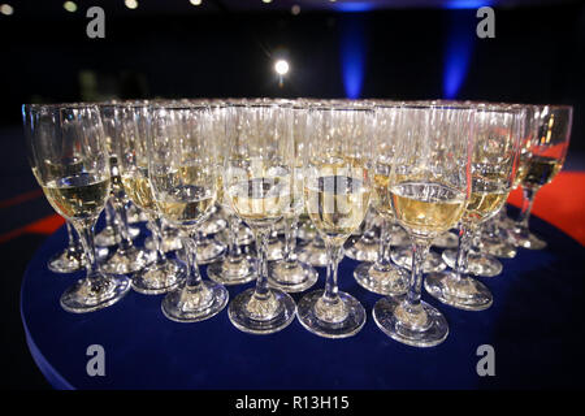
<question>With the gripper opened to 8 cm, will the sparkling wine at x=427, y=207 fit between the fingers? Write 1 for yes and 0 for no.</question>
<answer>1</answer>
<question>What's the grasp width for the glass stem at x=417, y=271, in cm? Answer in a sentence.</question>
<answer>The span of the glass stem at x=417, y=271 from edge to edge is 0.9 cm.</answer>
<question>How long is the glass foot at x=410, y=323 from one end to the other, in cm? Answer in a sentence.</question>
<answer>In real life, the glass foot at x=410, y=323 is about 6.2 cm long.</answer>
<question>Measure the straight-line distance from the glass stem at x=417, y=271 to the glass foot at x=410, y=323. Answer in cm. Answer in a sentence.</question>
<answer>The glass stem at x=417, y=271 and the glass foot at x=410, y=323 sit about 4.3 cm from each other.</answer>
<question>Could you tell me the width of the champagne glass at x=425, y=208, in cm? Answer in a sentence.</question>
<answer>To grasp the champagne glass at x=425, y=208, the gripper must open about 5.5 cm.</answer>
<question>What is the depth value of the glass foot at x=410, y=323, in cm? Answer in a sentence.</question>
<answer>From where the picture was taken, the glass foot at x=410, y=323 is about 30.0 cm away.</answer>
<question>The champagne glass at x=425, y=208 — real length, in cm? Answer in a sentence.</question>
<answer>The physical length of the champagne glass at x=425, y=208 comes to roughly 18.9 cm.</answer>
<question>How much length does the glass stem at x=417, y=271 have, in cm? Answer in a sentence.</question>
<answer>Tip to tip, the glass stem at x=417, y=271 measures about 5.8 cm.</answer>
